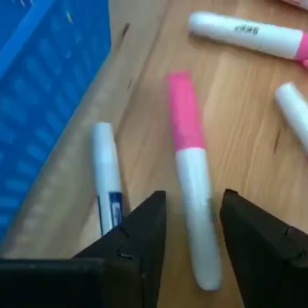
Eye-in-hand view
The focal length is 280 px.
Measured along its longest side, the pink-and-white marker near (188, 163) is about three inches.
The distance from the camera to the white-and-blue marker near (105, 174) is four inches.
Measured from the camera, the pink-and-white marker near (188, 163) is four inches away.
